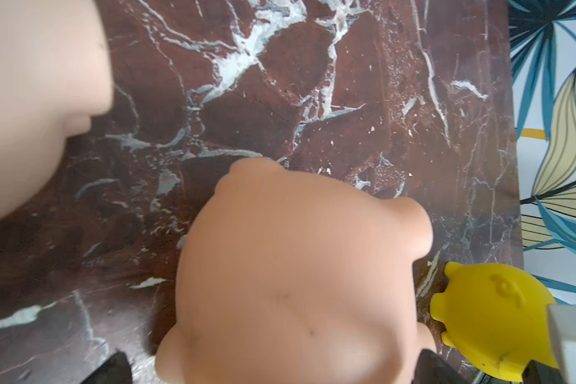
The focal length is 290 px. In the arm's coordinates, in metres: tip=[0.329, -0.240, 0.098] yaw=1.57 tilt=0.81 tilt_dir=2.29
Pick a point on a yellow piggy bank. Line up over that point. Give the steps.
Yellow piggy bank: pixel (493, 321)
Spot straight below the gripper: (181, 302)
Offset right in the image ≈ 0.282 m
Offset up in the image ≈ -0.056 m
Image right, in the arm's axes = (cos(yaw), sin(yaw)) = (cos(1.57), sin(1.57)) = (0.001, 1.000)
Image up, in the arm's axes = (-sin(yaw), cos(yaw)) = (-1.000, 0.001)
Move = offset right × image right + offset up × image up = 0.282 × (0.001, 1.000) + (-0.056) × (-1.000, 0.001) = (0.056, 0.282) m
Goal = tip + move = (0.329, -0.240) + (0.056, 0.282) = (0.385, 0.042) m
Distance to move = √(0.056² + 0.282²) = 0.288 m
Already lined up (within 0.02 m)? 0.288 ≥ 0.02, so no
